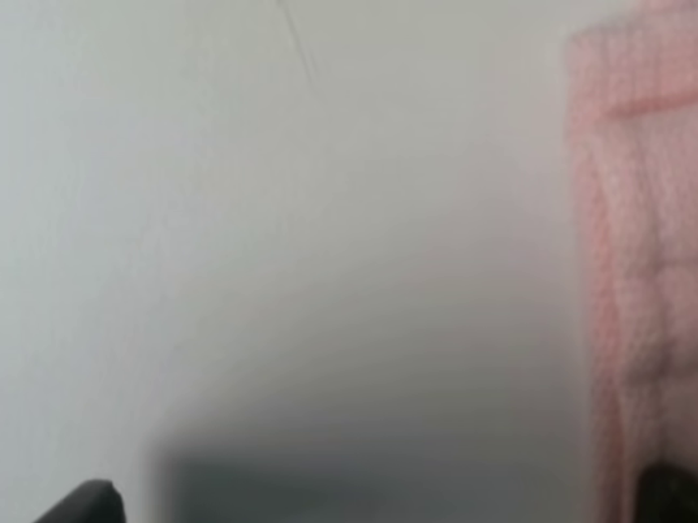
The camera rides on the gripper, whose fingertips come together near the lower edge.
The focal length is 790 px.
to point at the pink towel at [667, 260] how must the gripper move in left right and up down
Answer in m. Return JSON. Count right and up as positive. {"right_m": 0.041, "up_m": 0.040}
Camera distance of the pink towel at [667, 260] in m? Return JSON. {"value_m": 0.110}
